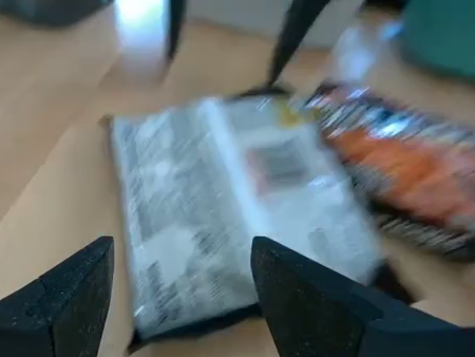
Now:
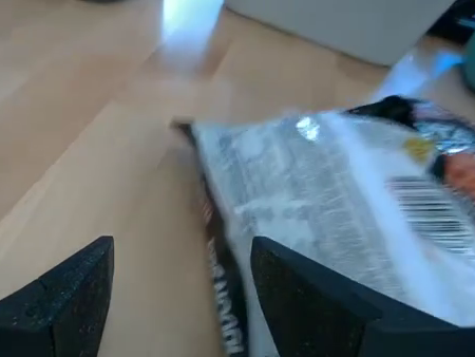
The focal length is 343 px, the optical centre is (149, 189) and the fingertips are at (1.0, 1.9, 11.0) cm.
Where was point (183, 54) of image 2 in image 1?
[138, 63]
